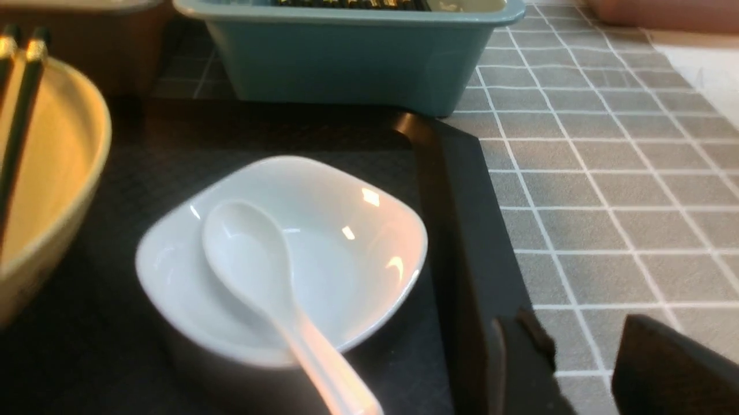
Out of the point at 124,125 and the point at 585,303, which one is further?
the point at 124,125

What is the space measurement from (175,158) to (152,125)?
45mm

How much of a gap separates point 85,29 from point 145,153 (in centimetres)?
8.5

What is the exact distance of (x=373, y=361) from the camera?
244 mm

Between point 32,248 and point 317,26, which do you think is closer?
point 32,248

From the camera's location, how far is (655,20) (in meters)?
0.551

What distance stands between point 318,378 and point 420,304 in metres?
0.082

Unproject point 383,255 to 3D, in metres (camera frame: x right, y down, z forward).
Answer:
(0.002, 0.019, 0.268)

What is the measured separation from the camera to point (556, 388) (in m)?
0.085

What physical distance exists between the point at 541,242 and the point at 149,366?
22.0 cm

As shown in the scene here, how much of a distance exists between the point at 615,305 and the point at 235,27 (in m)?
0.277

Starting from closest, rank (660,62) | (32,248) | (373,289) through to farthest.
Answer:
1. (32,248)
2. (373,289)
3. (660,62)

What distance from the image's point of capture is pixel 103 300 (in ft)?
0.867

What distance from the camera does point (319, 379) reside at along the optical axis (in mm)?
202

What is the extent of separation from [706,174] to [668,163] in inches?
0.99

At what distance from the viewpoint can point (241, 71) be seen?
1.198 feet

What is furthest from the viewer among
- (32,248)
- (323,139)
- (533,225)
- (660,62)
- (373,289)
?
(660,62)

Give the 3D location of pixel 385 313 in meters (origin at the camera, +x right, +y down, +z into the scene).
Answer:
(0.003, 0.043, 0.234)

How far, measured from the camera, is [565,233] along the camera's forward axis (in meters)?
0.318

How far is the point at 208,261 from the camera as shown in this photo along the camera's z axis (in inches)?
10.56

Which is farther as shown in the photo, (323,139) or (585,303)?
(323,139)

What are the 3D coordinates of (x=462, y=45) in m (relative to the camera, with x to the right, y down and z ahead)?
(0.055, -0.115, 0.350)

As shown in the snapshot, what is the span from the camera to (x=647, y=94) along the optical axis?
0.453 m
